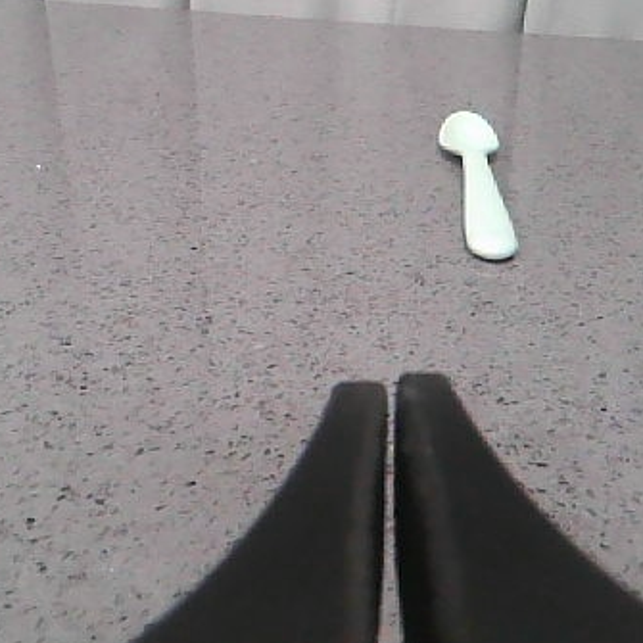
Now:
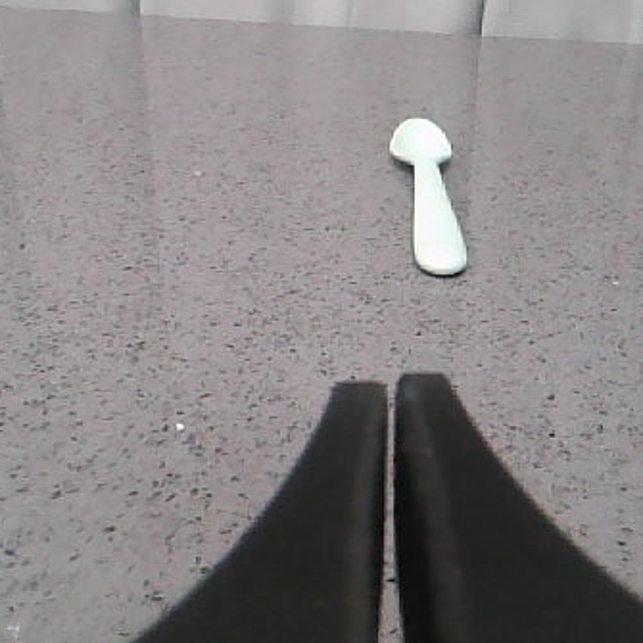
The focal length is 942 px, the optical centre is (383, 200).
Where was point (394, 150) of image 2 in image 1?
[443, 142]
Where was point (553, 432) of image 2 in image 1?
[605, 407]
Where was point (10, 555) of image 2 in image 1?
[100, 504]
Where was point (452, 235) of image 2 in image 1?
[501, 222]
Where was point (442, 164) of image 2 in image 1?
[489, 155]
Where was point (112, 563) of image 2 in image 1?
[195, 514]
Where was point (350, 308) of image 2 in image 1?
[405, 288]
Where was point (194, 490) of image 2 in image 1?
[267, 450]
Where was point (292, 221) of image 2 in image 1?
[347, 207]
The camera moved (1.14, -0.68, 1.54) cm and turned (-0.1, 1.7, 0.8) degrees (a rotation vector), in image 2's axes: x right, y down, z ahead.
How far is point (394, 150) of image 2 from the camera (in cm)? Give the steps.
Same point in image 1: (443, 142)
Lens distortion: small
Without the rotation = (443, 142) rotated by (0.1, -1.7, -0.8) degrees = (414, 140)
Disparity in x = 414 - 394 = 20 px
Pixels from centre = 414 - 383 = 31 px
Depth = (focal length * move right - pixels from centre * move ahead) / disparity = (942 * 1.14 - 31 * 1.54) / 20 = (1073.88 - 47.74) / 20 = 1026.14 / 20 = 51.3 cm
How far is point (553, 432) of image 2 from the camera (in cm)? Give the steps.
Same point in image 1: (605, 407)
Lens distortion: small
Without the rotation = (605, 407) rotated by (0.1, -1.7, -0.8) degrees = (578, 401)
Disparity in y = 401 - 432 = -31 px
Pixels from centre = 401 - 200 = 201 px
Depth = (focal length * move down - pixels from centre * move ahead) / disparity = (942 * (-0.68) - 201 * 1.54) / (-31) = (-640.56 - 309.54) / (-31) = -950.1 / (-31) = 30.6 cm
